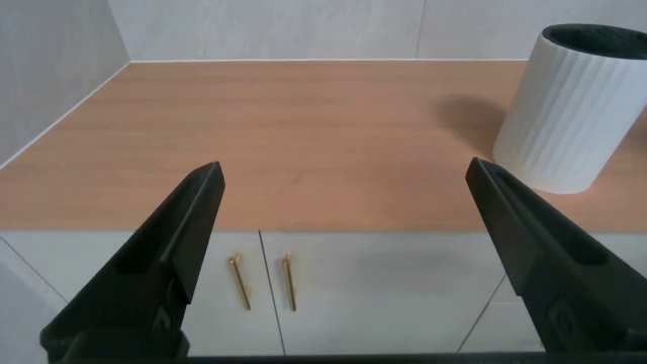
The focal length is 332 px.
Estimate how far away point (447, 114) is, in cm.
67.1
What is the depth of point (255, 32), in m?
0.850
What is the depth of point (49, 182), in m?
0.515
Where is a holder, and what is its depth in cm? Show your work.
Location: (571, 111)
Edge pixels: (544, 190), (610, 26)
Apparent size = √((610 - 544)² + (190 - 26)²) = 177 px
True size ≈ 24.1 cm
Depth = focal length × true size / apparent size = 332 × 24.1 / 177 = 45.2 cm
